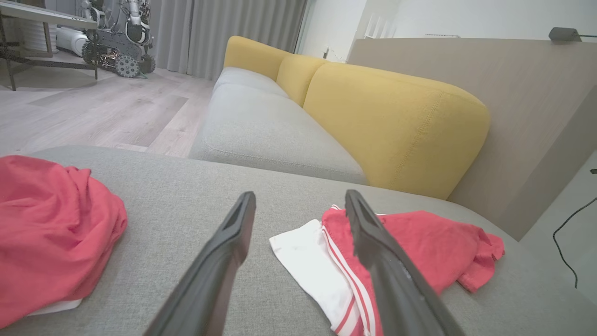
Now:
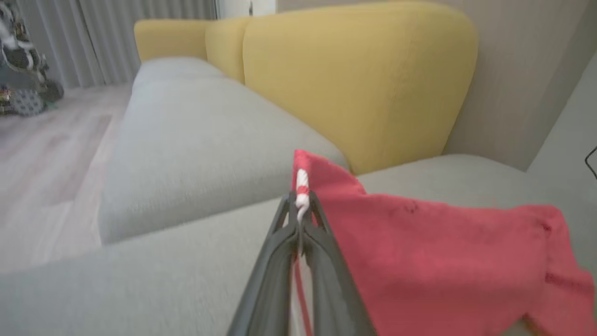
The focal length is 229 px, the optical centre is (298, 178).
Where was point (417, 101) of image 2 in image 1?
[430, 150]
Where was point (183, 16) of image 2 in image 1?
[268, 43]
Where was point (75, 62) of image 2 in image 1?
[171, 50]
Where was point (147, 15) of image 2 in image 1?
[240, 34]
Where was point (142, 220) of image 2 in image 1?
[224, 159]
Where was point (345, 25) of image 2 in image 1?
[394, 86]
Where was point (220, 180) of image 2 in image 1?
[277, 155]
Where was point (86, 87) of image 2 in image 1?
[170, 71]
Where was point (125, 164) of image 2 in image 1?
[218, 126]
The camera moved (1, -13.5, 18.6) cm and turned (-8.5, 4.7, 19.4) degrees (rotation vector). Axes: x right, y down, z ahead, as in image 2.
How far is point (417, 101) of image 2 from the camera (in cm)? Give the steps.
In image 1: (430, 150)
Lens distortion: small
Corrected for the turn = (430, 150) rotated by (8.5, -4.7, -19.4) degrees = (389, 77)
Shift in x = 389 − 417 = -28 px
Pixels from centre = 389 − 298 = 91 px
Depth = (focal length × move right − pixels from centre × move ahead) ÷ shift = (229 × 1 − 91 × 18.6) ÷ (-28) = (229 − 1692.6) ÷ (-28) = -1463.6 ÷ (-28) = 52.3 cm
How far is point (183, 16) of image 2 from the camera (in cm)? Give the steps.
In image 1: (268, 43)
Lens distortion: small
Corrected for the turn = (268, 43) rotated by (8.5, -4.7, -19.4) degrees = (189, 13)
Shift in x = 189 − 183 = 6 px, too small to triangulate
Depth ≈ 269.1 cm
